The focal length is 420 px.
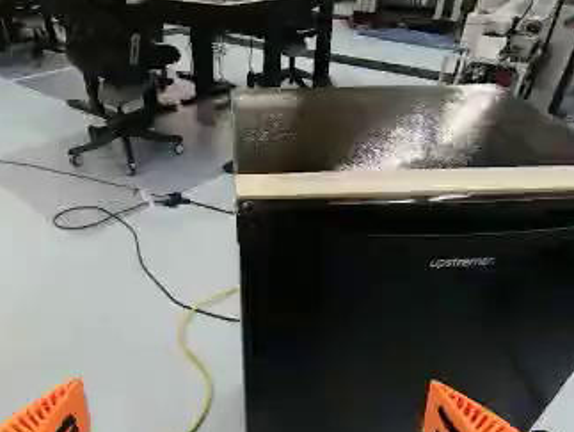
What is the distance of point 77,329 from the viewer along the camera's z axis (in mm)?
1294

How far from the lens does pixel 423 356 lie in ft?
1.702

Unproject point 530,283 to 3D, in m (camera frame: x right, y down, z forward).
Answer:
(0.266, 0.076, 0.477)

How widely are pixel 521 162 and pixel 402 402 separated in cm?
33.5

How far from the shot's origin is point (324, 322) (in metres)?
0.473

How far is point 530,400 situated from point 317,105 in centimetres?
53.1

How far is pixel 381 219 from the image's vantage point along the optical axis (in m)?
0.429

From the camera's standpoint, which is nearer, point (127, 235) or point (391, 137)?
point (391, 137)

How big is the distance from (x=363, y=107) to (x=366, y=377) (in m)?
0.385

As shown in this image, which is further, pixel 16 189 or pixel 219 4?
pixel 16 189

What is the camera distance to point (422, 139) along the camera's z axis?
0.564m

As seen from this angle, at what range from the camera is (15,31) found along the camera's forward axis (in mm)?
5321

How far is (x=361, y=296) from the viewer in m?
0.458

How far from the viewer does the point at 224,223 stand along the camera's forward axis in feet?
6.177

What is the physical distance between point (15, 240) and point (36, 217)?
0.192 meters

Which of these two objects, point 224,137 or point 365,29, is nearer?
point 224,137

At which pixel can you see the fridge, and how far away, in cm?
[400, 367], 52.5 cm

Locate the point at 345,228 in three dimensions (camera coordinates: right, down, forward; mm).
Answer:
(57, 14, 423)
